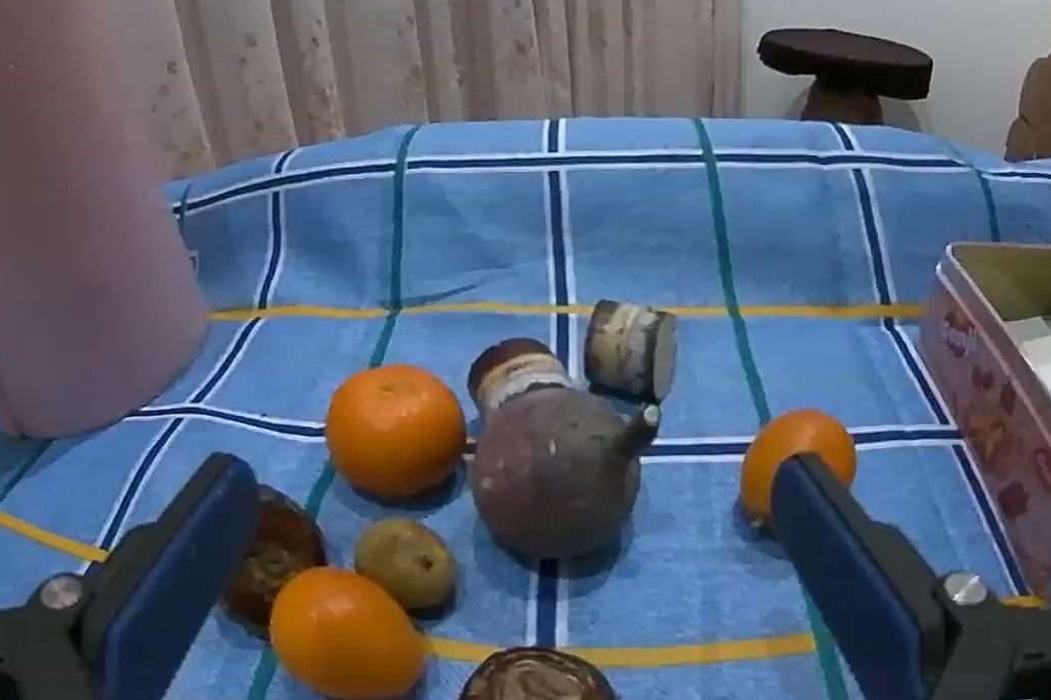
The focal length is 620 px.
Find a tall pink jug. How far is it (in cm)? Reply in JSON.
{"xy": [65, 299], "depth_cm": 21.2}
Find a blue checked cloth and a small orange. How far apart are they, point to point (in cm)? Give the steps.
Blue checked cloth: pixel (791, 245), depth ≈ 27.2 cm
Small orange: pixel (397, 432), depth ≈ 18.5 cm
Gap in the image plane ≈ 17.9 cm
Depth gap = 27.2 − 18.5 = 8.7 cm
Distance = √(gap in the image plane² + depth gap²) = √(17.9² + 8.7²) = 19.9 cm
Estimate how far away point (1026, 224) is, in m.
0.245
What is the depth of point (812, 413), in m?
0.174
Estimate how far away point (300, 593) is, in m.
0.134
